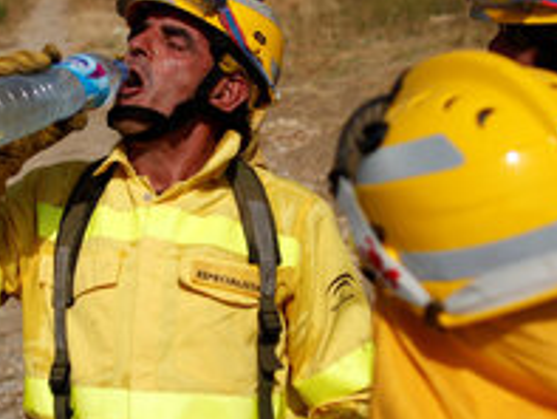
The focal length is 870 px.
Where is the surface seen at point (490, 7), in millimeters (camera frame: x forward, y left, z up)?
(2500, -563, 539)

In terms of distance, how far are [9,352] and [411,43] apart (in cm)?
723

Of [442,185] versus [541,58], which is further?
[541,58]

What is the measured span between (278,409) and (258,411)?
0.06 meters

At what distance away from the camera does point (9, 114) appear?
6.27ft

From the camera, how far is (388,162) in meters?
1.37

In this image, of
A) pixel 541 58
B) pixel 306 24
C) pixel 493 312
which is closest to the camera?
pixel 493 312

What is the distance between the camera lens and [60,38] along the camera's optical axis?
15913 millimetres

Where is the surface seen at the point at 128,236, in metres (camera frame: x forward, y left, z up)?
(2.11, 0.37, -0.07)

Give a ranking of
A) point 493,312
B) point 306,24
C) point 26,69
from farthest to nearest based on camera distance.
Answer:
point 306,24 > point 26,69 > point 493,312

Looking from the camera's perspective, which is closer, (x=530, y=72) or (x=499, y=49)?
(x=530, y=72)

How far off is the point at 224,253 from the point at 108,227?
0.30m

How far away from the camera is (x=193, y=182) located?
2.14 m

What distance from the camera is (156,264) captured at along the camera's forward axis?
2059 mm

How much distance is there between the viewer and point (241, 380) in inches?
80.7

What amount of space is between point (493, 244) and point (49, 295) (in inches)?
46.4

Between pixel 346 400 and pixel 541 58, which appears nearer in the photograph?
pixel 346 400

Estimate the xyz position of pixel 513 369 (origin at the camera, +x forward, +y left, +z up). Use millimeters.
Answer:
(1356, -355, -248)

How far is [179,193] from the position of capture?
85.1 inches

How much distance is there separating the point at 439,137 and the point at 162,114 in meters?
1.01

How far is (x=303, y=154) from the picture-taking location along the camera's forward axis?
8709mm

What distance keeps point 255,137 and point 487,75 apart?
42.0 inches

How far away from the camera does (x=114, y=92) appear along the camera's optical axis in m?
2.17
